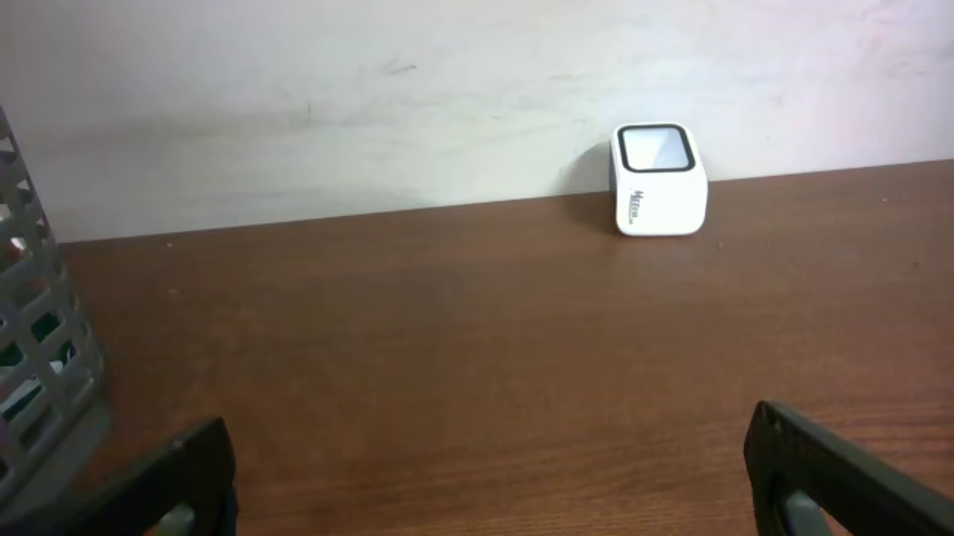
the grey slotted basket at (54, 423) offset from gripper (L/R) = 247 millimetres to the left
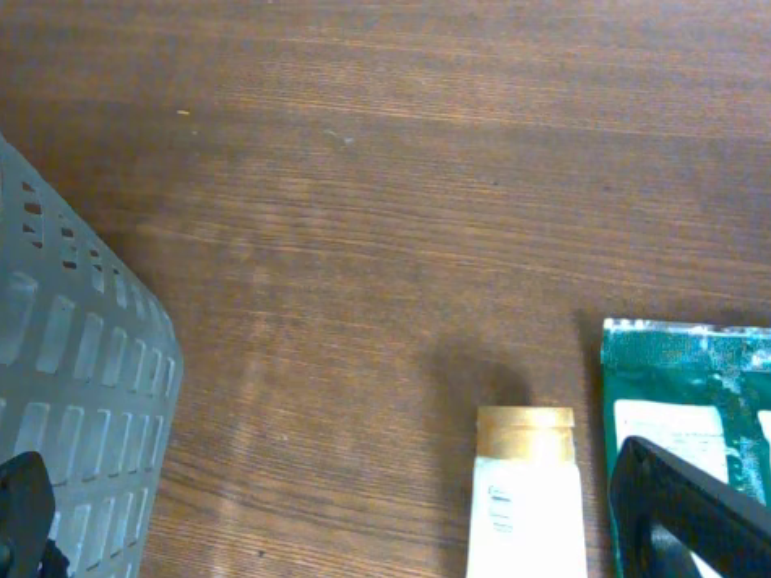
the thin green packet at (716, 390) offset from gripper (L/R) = 213 millimetres to the right
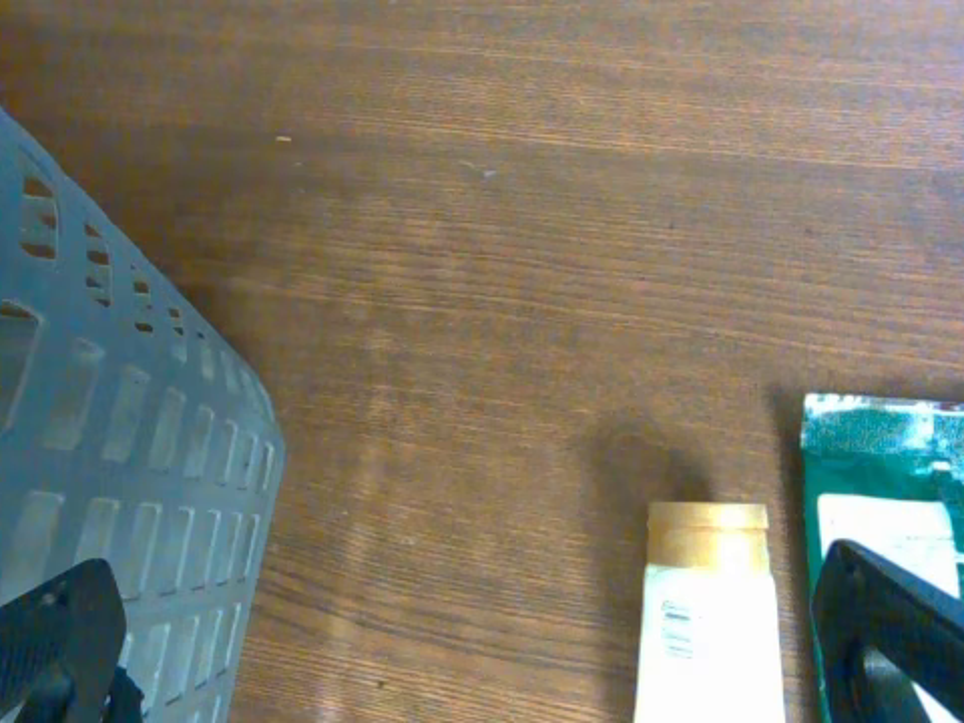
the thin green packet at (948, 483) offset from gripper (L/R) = 215 millimetres to the right
